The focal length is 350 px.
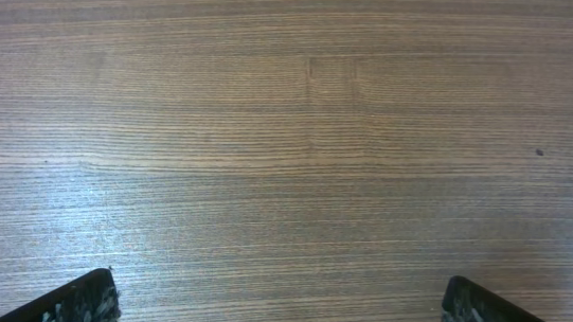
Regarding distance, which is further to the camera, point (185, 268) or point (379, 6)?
point (379, 6)

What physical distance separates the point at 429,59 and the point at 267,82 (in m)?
0.138

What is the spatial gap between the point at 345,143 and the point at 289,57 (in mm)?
86

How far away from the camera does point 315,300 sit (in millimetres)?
217

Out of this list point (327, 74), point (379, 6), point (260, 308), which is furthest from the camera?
point (379, 6)

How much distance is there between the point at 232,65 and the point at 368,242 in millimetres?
171

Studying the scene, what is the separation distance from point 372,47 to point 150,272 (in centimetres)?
24.2

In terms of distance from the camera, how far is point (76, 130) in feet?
0.818

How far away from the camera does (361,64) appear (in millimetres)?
284

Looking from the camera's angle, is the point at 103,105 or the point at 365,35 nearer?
the point at 103,105

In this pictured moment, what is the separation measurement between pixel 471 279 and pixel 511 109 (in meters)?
0.142

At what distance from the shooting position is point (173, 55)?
277mm

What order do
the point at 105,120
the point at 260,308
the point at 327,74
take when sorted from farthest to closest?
the point at 327,74 → the point at 105,120 → the point at 260,308

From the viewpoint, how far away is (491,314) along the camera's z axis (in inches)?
2.91

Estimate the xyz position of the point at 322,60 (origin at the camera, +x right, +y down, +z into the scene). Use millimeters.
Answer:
(29, -82, 283)

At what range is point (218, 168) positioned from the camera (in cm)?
24.5

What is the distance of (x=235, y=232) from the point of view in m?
0.230

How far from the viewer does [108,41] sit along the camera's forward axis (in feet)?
0.914

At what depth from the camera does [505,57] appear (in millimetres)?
295

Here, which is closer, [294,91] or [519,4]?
[294,91]

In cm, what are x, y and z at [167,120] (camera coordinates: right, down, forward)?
(-8.9, -3.0, 25.7)

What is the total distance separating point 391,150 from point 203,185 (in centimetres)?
13.9

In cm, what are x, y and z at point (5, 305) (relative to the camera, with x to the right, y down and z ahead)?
(-17.3, 8.9, 20.6)
